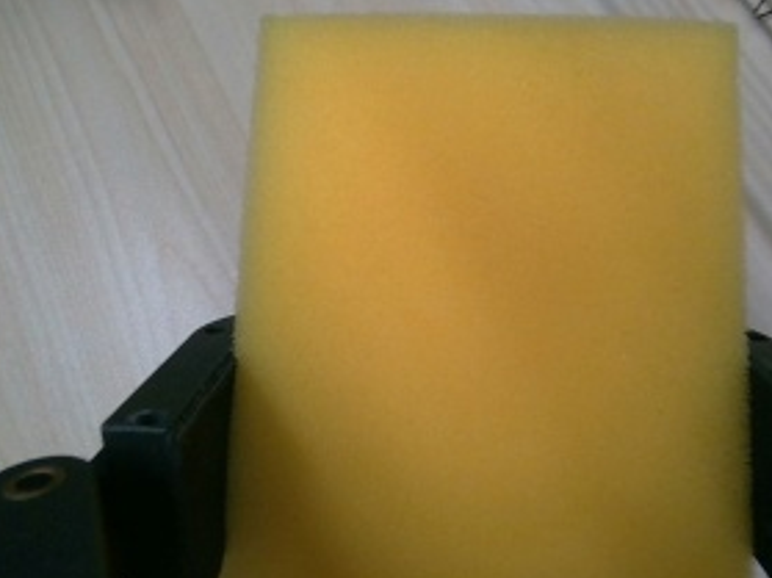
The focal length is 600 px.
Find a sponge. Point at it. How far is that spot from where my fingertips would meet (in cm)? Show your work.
Where the fingertips would meet: pixel (461, 350), depth ≈ 11.2 cm
Sponge: pixel (493, 333), depth ≈ 7.7 cm
Forward = object depth - fingertip depth = 7.7 - 11.2 = -3.5 cm
Right of the fingertips ≈ 0.1 cm
Down from the fingertips ≈ -0.5 cm
Straight-line distance = √(forward² + right² + down²) = √((-3.5)² + 0.1² + (-0.5)²) = 3.5 cm
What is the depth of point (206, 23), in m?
0.200
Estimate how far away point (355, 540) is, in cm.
7.7
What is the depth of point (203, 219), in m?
0.183
